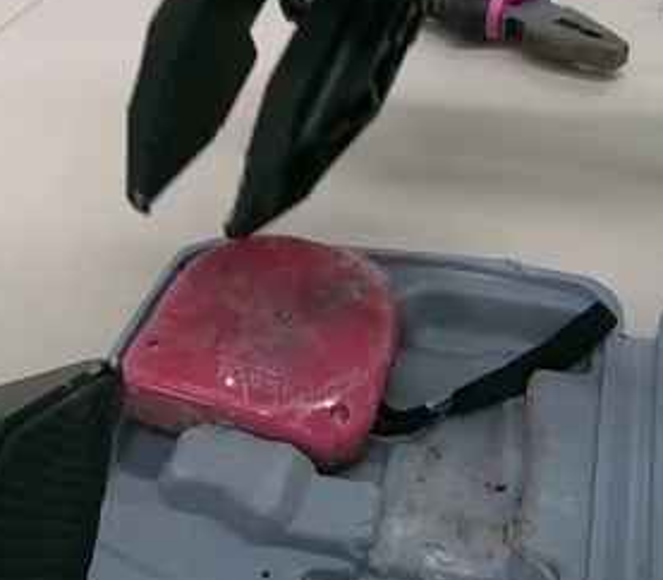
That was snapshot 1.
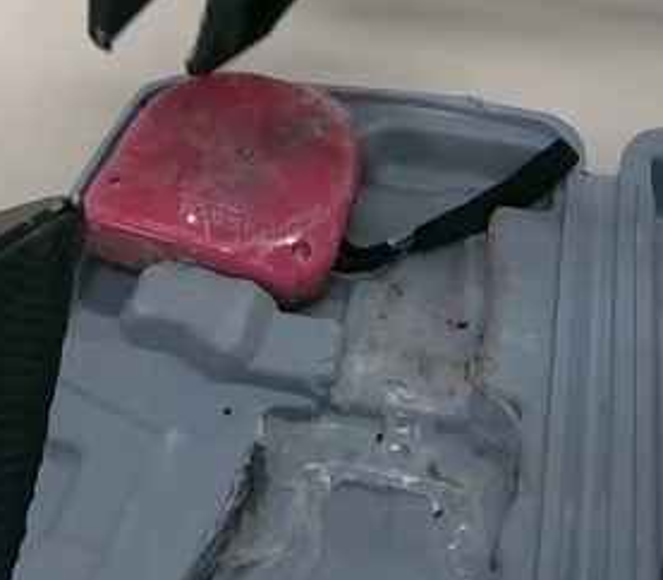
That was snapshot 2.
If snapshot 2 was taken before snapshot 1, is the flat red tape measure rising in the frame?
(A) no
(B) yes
A
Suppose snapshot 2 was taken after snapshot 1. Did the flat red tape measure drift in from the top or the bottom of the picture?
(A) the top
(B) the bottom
B
